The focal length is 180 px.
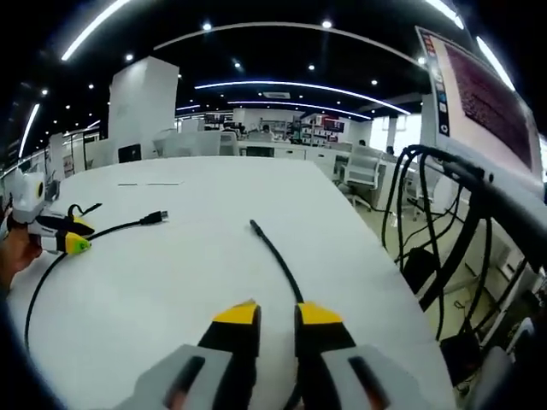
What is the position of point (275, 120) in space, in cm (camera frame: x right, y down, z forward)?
(2.2, -327.5, 545.7)

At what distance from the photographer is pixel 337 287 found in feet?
0.538

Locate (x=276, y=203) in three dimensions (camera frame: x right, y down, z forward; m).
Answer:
(0.003, -0.028, 0.353)

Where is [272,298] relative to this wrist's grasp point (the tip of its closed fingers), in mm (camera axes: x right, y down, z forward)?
(-14, 17, 23)

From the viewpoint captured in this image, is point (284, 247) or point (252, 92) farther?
point (252, 92)

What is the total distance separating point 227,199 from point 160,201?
15.5 cm

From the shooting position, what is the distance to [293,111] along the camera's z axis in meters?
5.325

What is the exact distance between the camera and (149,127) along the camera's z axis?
2263 millimetres

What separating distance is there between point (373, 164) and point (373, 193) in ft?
1.808

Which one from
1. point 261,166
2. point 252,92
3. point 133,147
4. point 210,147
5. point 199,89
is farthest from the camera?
point 252,92

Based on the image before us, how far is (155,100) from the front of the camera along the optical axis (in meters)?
2.122

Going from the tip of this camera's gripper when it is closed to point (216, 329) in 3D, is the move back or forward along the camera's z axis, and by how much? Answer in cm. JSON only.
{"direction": "back", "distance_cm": 4.4}

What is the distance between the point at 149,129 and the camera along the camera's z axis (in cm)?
225.7

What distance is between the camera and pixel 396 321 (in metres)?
0.118

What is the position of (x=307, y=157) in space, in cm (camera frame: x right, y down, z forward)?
(41.7, -78.0, 221.5)

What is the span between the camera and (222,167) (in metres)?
0.659

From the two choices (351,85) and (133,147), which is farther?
(351,85)

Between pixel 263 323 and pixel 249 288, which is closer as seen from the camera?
pixel 263 323

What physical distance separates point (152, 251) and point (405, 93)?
563.9 centimetres

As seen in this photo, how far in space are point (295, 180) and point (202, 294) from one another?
44.2 cm

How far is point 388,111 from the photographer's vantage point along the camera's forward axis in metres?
4.509

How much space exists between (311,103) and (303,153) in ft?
14.916

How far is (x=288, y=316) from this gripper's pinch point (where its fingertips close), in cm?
2.7

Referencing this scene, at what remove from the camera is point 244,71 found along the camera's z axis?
3.454 meters

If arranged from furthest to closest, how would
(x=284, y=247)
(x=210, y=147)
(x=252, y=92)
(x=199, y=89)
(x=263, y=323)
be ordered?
(x=252, y=92) → (x=199, y=89) → (x=210, y=147) → (x=284, y=247) → (x=263, y=323)

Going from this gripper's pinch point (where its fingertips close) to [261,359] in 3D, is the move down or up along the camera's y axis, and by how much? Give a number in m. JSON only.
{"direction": "down", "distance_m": 0.042}

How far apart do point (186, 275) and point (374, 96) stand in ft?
20.025
